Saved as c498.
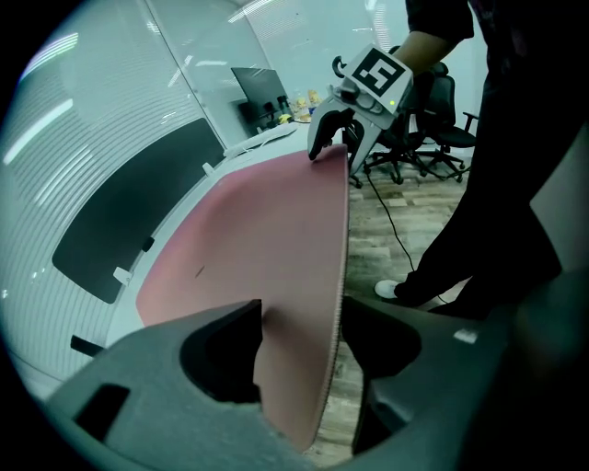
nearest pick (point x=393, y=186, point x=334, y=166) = point x=334, y=166
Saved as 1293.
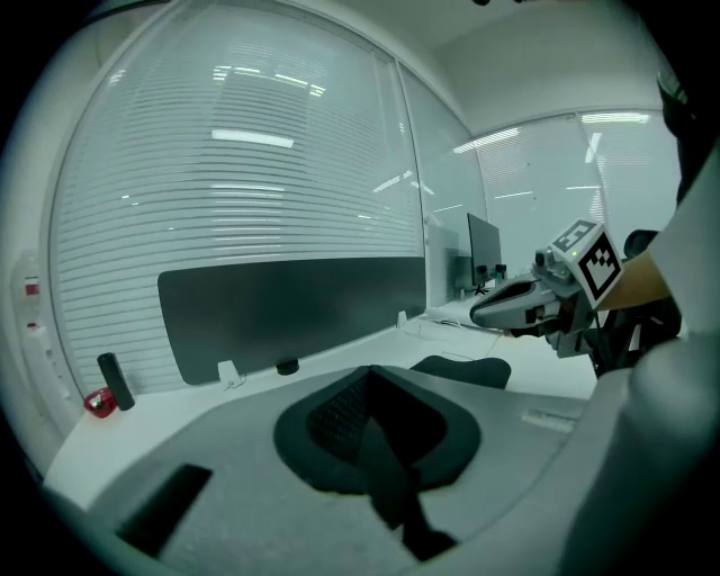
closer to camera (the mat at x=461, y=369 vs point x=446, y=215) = mat at x=461, y=369
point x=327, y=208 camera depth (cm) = 44
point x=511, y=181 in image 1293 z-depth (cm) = 117
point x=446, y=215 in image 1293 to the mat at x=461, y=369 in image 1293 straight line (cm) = 83
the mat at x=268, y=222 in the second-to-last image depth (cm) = 14
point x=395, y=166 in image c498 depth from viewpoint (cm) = 128
